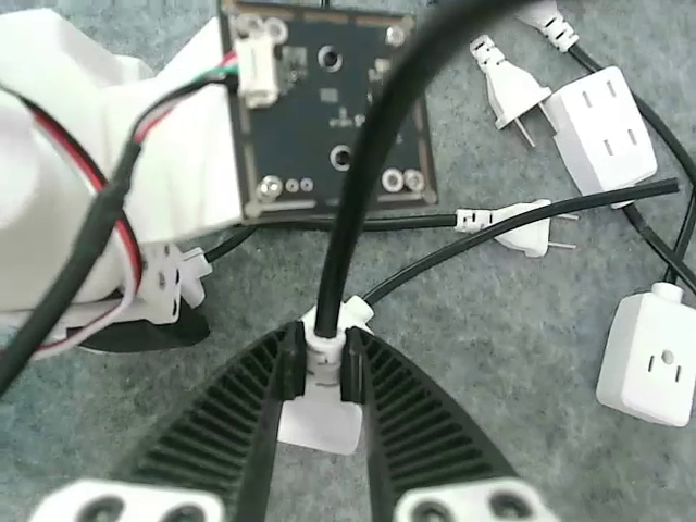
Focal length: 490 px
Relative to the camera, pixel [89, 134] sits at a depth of 4 in.
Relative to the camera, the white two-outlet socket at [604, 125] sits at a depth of 8 in.
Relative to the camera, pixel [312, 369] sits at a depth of 5 in.
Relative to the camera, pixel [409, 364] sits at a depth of 4 in.
